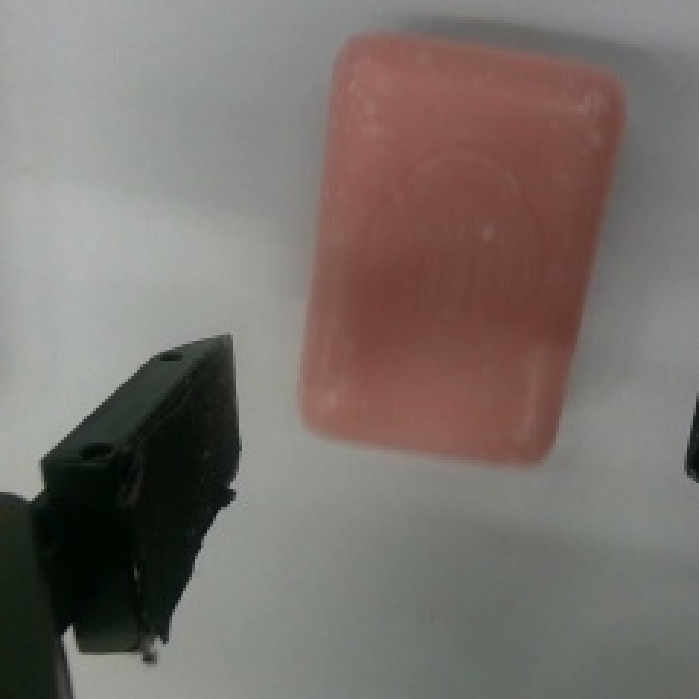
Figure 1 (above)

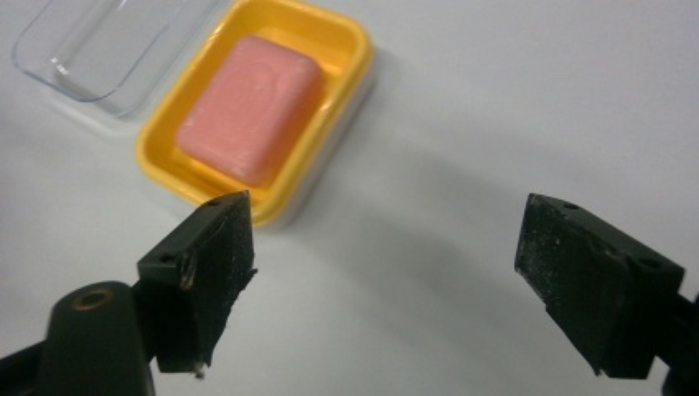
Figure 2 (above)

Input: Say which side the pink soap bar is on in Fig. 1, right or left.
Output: right
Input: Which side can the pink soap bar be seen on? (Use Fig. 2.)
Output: left
